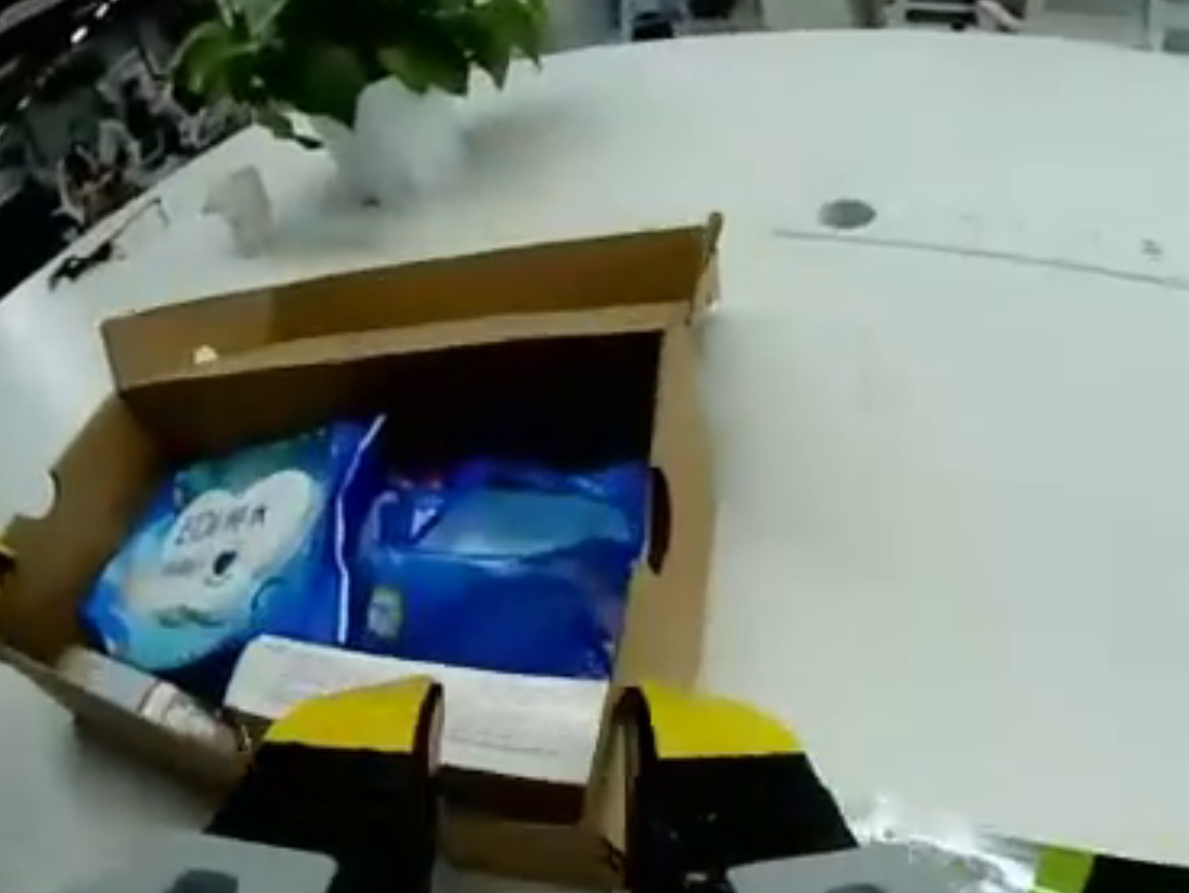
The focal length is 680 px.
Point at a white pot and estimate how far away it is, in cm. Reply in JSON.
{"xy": [407, 143], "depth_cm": 65.3}
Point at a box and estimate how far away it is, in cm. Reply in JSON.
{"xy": [549, 353], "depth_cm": 22.9}
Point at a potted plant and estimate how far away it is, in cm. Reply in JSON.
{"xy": [356, 37], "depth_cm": 54.1}
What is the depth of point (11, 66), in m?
4.24
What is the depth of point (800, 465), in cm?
26.4
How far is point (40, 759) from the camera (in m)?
0.23
